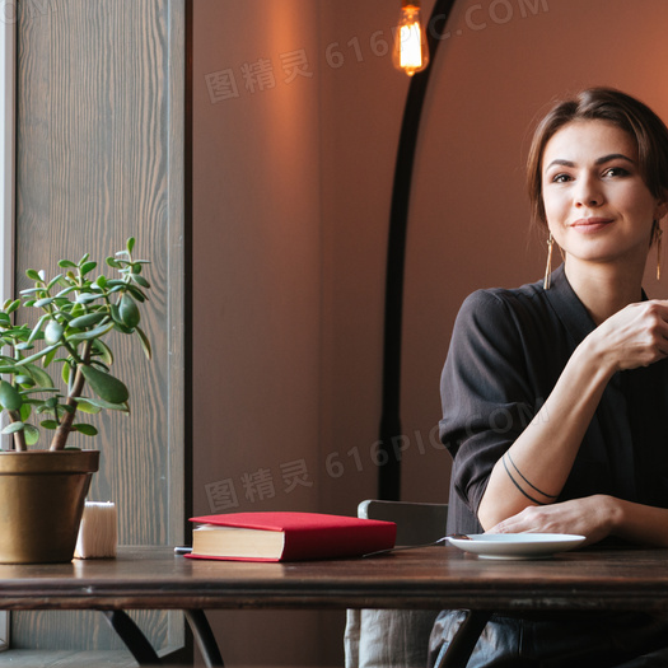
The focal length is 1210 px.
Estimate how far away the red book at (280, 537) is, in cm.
140.6
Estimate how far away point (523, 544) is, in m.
1.354
